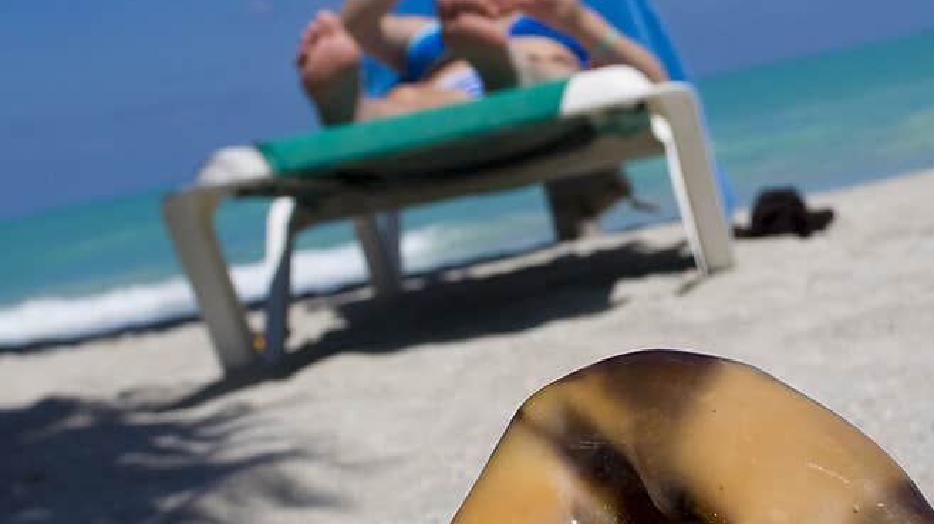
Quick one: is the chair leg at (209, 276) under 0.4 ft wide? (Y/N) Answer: Y.
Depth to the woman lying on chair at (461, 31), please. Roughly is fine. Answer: 10 ft.
